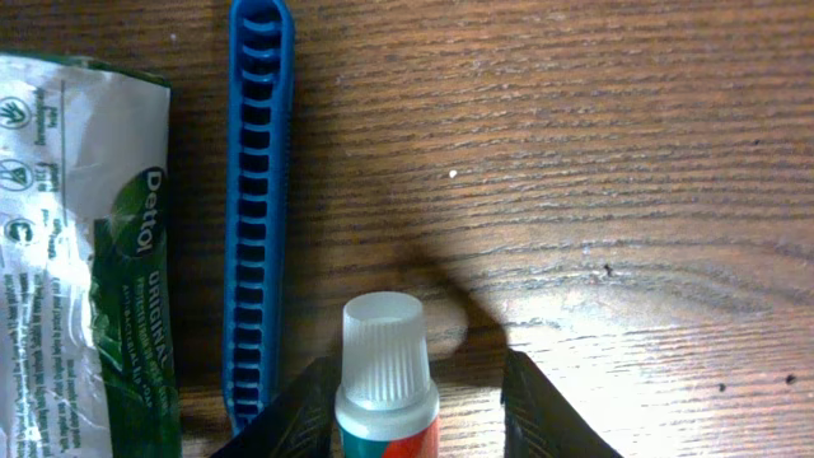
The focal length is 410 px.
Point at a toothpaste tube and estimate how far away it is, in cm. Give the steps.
Pixel: (384, 363)
Endpoints: (341, 374), (429, 374)
Size in pixels = 429 − 341 = 88 px
Actual size ≈ 1.8 cm
Depth = focal length × actual size / size in pixels = 410 × 1.8 / 88 = 8.4 cm
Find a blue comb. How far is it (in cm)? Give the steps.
Pixel: (258, 204)
Endpoints: (226, 217), (285, 218)
Size in pixels = √((285 − 226)² + (218 − 217)²) = 59 px
Actual size ≈ 1.1 cm
Depth = focal length × actual size / size in pixels = 410 × 1.1 / 59 = 7.6 cm
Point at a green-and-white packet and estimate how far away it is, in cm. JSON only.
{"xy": [76, 253], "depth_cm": 6.4}
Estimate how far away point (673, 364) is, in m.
0.102
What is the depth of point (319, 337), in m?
0.096
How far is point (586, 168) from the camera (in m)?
0.092
